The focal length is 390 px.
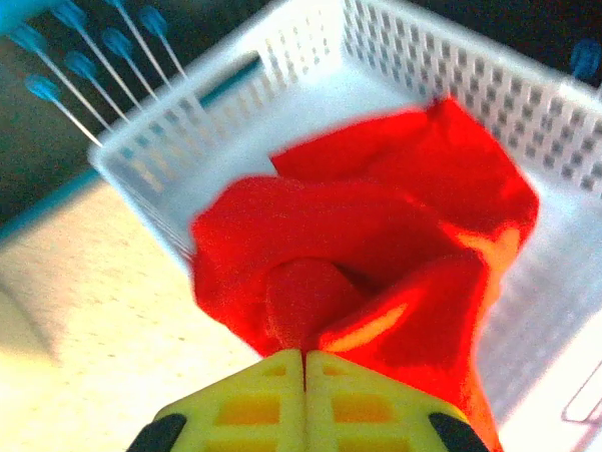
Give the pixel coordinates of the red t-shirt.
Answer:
[379, 234]

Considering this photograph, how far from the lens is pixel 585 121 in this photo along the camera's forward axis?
0.792 feet

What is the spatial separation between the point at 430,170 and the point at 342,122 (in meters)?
0.105

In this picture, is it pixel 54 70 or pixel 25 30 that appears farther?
pixel 54 70

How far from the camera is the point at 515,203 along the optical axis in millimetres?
271

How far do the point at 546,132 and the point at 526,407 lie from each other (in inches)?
7.14

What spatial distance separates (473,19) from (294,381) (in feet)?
1.041

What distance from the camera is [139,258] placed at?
0.339 metres

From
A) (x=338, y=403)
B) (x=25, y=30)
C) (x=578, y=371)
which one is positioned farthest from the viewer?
(x=25, y=30)

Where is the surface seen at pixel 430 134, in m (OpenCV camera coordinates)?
(0.101, -0.071, 0.306)

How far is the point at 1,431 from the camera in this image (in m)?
0.281

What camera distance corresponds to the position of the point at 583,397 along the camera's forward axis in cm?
24.0

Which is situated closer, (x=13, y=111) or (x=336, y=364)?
(x=336, y=364)

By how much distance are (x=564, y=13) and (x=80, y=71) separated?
0.367 m

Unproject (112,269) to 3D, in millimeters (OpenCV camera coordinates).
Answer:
(-164, 38, 339)

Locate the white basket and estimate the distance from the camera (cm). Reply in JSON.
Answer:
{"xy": [409, 42], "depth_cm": 30.3}

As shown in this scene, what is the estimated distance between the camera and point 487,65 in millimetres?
265

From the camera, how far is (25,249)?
366 millimetres

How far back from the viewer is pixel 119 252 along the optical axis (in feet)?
1.134
